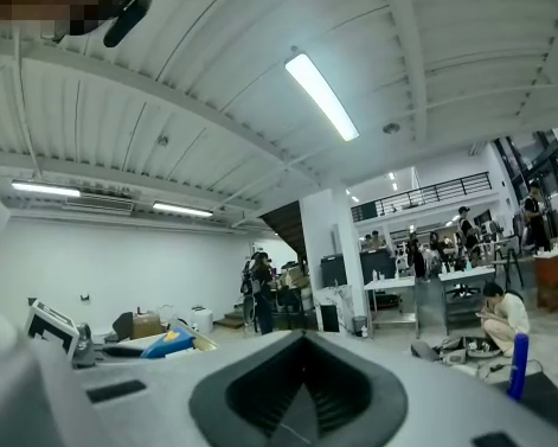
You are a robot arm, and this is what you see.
Estimate the camera's range to the surface at (320,269). I need it in metres. Round it.
Answer: about 3.4 metres
How long would a straight line from the surface at (280,145) to the surface at (303,168) be, in metres? Round it.
Answer: about 0.7 metres
Camera-wise, the surface at (148,285) or the surface at (197,286), which is closer?
Answer: the surface at (148,285)
Determine whether the surface at (303,168) is positioned at a distance of less than 1 metre from the camera.
Answer: no
